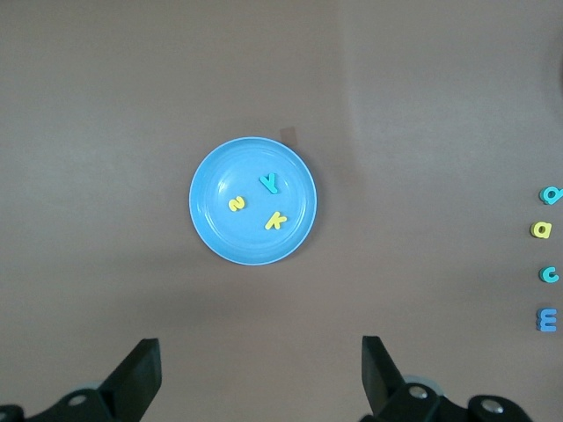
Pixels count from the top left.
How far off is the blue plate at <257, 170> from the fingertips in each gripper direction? 0.033 m to the left, 0.098 m up and 0.386 m forward
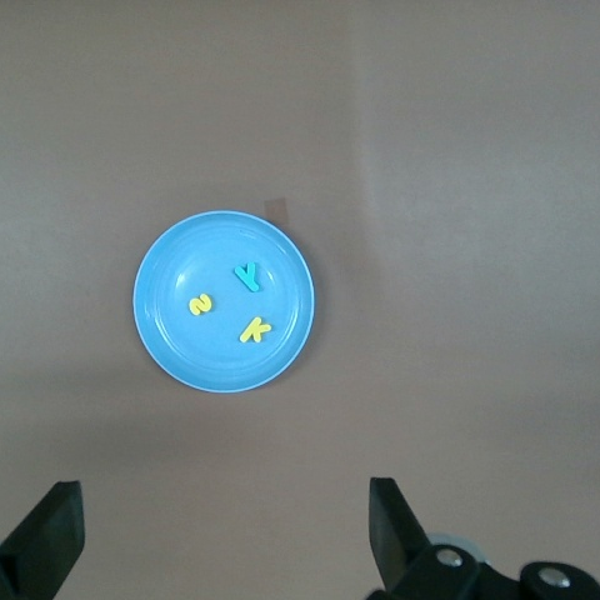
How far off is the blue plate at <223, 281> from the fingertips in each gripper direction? 0.031 m to the left, 0.055 m up and 0.387 m forward
